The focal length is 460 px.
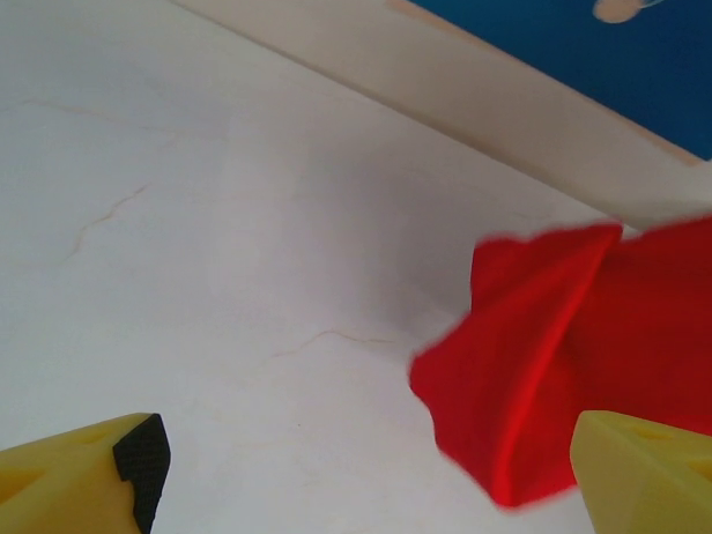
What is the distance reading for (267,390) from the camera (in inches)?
15.07

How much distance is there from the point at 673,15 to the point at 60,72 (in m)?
0.555

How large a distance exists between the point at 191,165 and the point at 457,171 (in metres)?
0.302

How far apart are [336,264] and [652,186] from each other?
0.427 meters

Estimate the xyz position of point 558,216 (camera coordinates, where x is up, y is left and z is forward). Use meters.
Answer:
(0.065, -0.262, 0.582)

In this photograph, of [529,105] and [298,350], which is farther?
[529,105]

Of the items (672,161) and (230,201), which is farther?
(672,161)

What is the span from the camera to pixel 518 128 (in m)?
0.539

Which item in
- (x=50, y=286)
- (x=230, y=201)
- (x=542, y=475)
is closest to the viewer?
(x=542, y=475)

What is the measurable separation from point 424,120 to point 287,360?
1.116 feet

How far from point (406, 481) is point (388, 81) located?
42.1 centimetres

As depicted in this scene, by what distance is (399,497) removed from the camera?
38.8 centimetres

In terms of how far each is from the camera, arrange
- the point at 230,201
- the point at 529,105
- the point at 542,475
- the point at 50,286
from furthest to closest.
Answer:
the point at 529,105, the point at 230,201, the point at 50,286, the point at 542,475

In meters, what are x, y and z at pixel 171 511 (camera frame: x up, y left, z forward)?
(-0.178, 0.134, 0.329)

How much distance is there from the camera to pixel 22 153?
0.383 metres

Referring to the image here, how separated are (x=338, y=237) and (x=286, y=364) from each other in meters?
0.138

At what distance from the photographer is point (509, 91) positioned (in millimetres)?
497

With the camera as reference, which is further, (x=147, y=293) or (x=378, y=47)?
(x=378, y=47)

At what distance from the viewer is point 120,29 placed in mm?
460

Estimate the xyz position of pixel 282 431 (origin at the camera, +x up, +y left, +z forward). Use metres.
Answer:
(-0.136, 0.060, 0.375)

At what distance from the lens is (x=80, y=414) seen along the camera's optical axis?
332mm

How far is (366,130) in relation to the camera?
0.523m

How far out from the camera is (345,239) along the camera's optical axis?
0.461 meters
